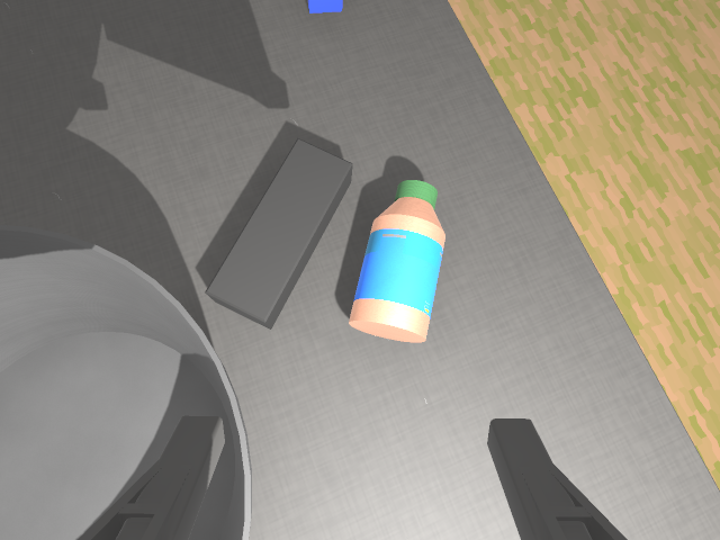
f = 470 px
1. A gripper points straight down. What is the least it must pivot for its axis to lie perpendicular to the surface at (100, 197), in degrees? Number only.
0
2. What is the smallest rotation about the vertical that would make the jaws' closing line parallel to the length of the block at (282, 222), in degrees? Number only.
65
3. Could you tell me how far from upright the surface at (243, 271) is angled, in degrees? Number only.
90
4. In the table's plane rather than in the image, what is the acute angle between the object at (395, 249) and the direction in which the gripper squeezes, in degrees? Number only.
77
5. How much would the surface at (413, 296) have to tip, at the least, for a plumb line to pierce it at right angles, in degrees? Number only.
22
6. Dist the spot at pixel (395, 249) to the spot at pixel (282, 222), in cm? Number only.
8.2
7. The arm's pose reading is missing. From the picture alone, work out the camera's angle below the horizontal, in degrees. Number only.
74
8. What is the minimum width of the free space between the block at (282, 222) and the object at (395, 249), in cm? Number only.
3.2
